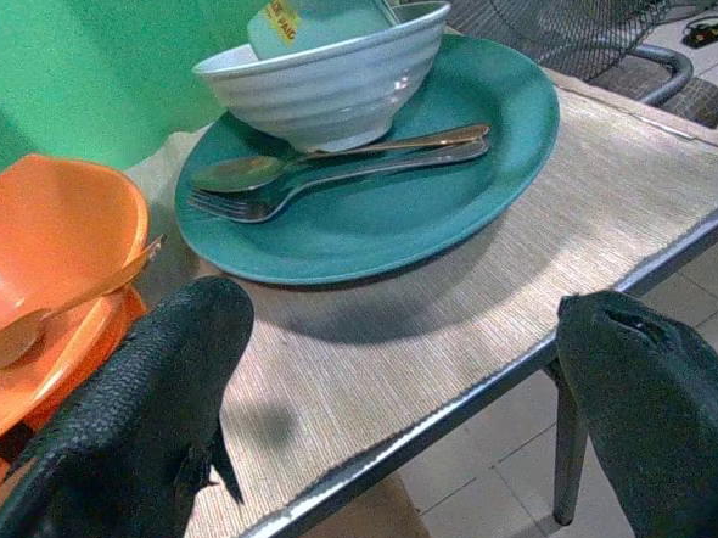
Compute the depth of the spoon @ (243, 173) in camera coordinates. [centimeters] The camera is 28.2 cm from the spoon @ (243, 173).
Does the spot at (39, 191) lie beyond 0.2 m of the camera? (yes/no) Yes
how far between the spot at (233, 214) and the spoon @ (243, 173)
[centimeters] Close to 2.5 cm.
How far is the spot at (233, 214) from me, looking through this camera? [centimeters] It's about 27.6 cm away.
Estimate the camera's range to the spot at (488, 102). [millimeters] About 289 mm from the camera.
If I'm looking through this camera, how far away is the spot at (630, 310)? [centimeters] 8.5 cm, roughly.
